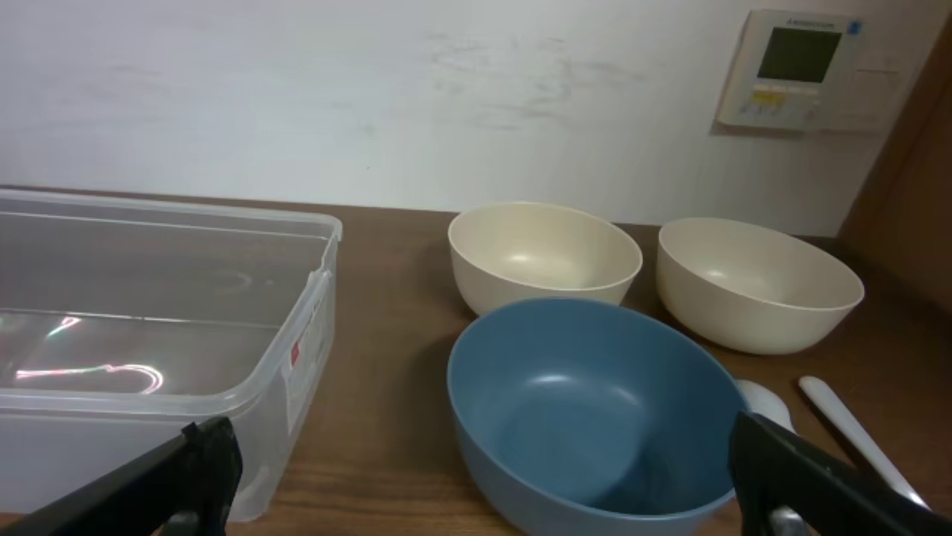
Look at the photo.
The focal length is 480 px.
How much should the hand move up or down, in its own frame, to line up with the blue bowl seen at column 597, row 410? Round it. The up/down move of the end effector in its own frame that lines it up with the blue bowl seen at column 597, row 410 is 15 centimeters down.
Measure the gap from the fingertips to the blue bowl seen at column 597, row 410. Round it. Measured at the fingertips, my distance to the blue bowl seen at column 597, row 410 is 26 centimeters.
